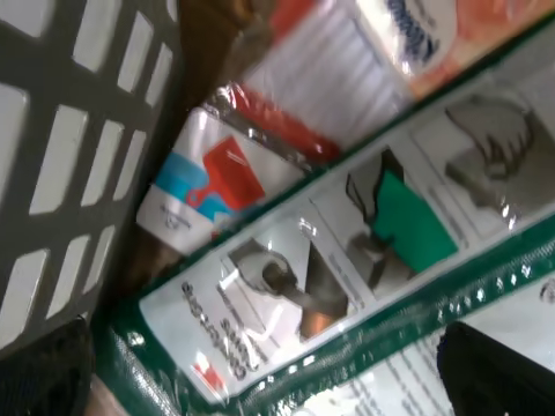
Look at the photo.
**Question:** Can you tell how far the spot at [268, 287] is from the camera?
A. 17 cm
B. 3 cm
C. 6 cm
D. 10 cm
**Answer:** A. 17 cm

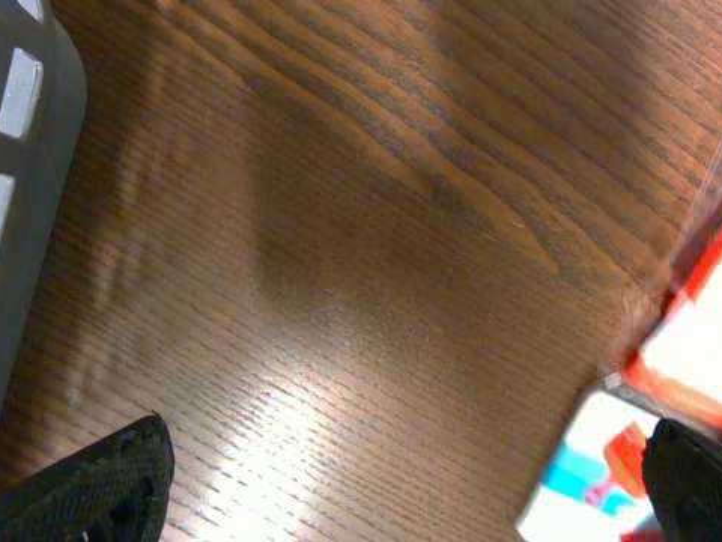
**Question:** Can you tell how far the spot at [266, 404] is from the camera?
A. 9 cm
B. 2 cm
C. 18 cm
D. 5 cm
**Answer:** C. 18 cm

